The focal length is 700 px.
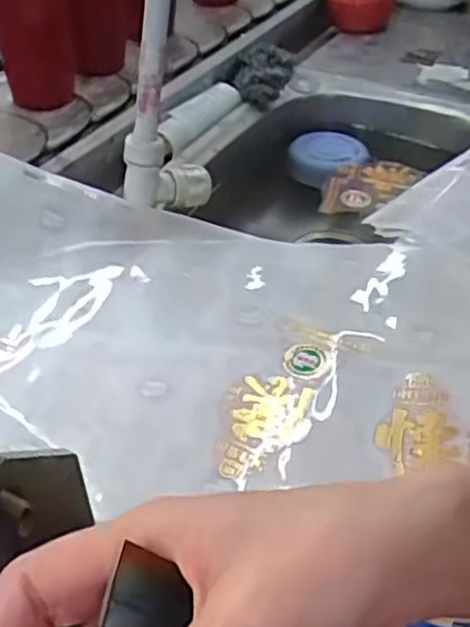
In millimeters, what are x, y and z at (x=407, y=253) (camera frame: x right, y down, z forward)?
(154, -54, 630)

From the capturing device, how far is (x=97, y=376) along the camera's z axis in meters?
0.518

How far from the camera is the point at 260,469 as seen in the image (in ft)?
1.506

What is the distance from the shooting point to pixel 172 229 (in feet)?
2.116

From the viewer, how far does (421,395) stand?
1.633 feet

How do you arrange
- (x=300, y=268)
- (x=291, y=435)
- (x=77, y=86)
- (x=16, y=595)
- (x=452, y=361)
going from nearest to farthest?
1. (x=16, y=595)
2. (x=291, y=435)
3. (x=452, y=361)
4. (x=300, y=268)
5. (x=77, y=86)

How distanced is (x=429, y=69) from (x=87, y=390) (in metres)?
0.775

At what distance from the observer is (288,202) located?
86.4 centimetres

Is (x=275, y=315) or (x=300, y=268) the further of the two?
(x=300, y=268)

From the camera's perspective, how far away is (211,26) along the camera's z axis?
97.9 centimetres

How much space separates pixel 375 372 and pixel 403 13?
922mm

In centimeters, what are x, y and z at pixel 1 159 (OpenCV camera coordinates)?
(-20.9, -13.8, 62.4)

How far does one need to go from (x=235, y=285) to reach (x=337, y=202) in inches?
11.14

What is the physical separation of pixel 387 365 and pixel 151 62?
0.308 meters

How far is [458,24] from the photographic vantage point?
1.164 metres

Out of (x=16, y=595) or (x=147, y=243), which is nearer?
(x=16, y=595)

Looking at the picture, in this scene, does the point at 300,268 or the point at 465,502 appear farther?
the point at 300,268

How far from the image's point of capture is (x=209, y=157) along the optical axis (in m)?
0.821

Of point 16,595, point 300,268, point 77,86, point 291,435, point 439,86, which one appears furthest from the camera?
point 439,86

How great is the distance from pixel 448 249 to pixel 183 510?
48.9 centimetres

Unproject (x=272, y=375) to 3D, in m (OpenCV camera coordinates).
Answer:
(0.028, 0.046, 0.521)

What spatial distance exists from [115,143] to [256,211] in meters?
0.189

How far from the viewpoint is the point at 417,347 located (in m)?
0.537
